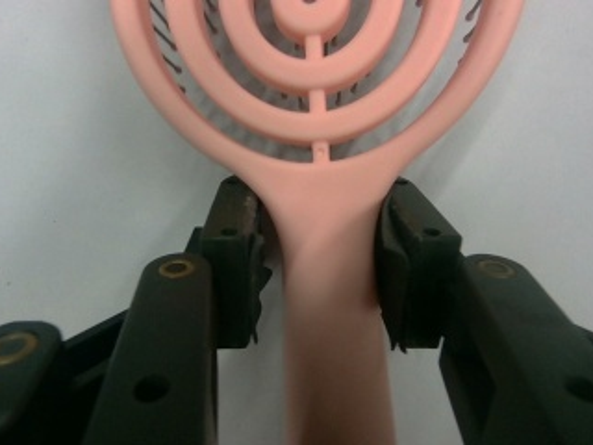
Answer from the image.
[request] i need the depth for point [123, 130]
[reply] 10.6 cm
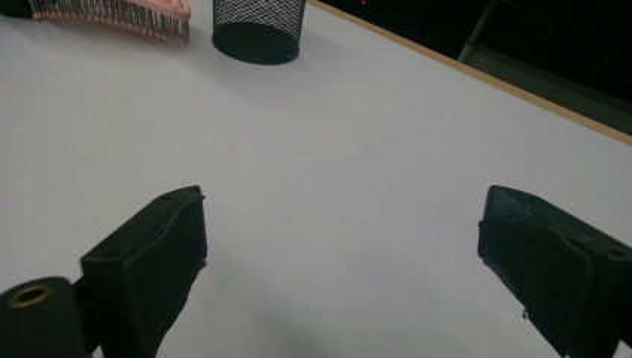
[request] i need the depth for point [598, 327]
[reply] 6.1 cm
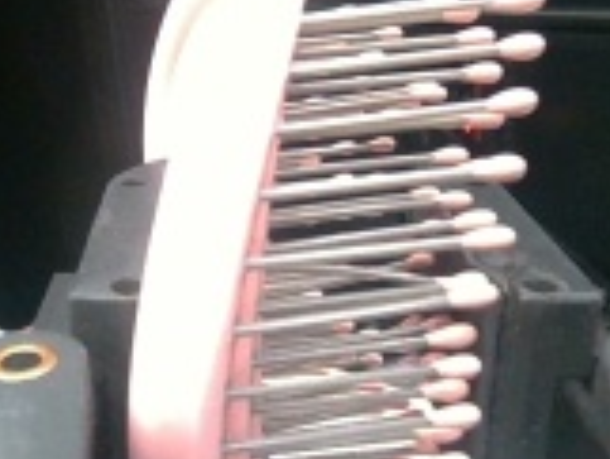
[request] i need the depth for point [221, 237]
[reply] 6.7 cm
